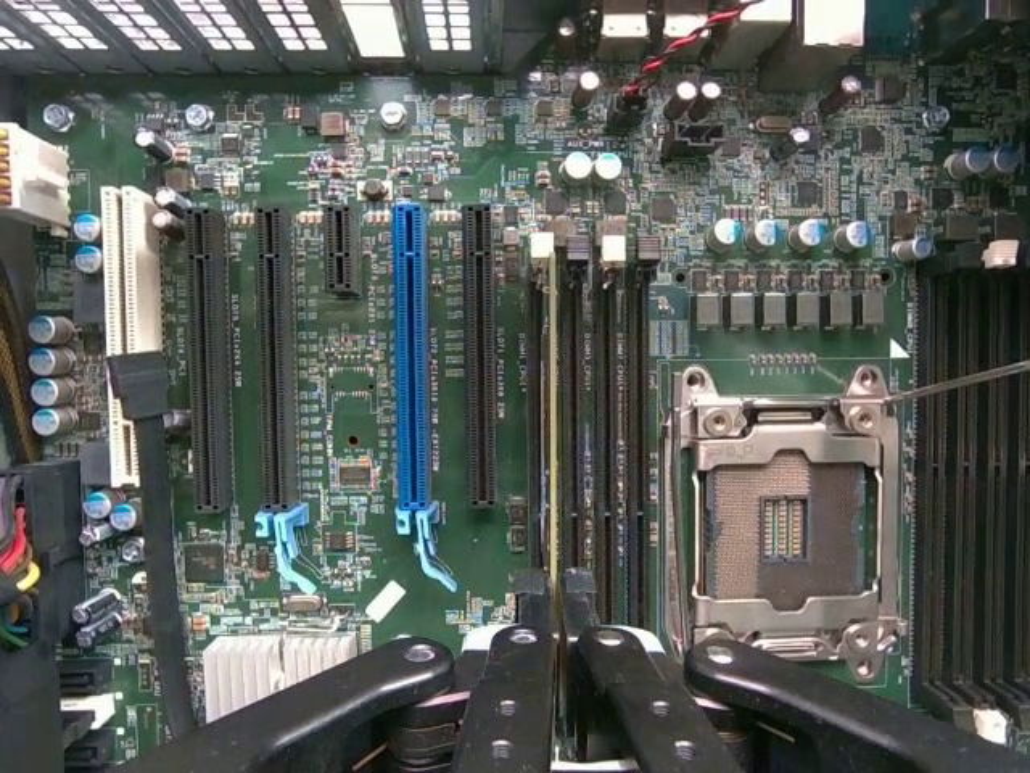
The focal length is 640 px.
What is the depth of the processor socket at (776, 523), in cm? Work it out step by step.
True size ≈ 7.3 cm
Edges: (679, 526), (898, 521)
Apparent size = √((898 - 679)² + (526 - 521)²) = 219 px
Distance from the camera = focal length × true size / apparent size = 640 × 7.3 / 219 = 21.3 cm
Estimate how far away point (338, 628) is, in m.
0.20
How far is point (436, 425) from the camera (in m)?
0.20
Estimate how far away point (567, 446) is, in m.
0.20
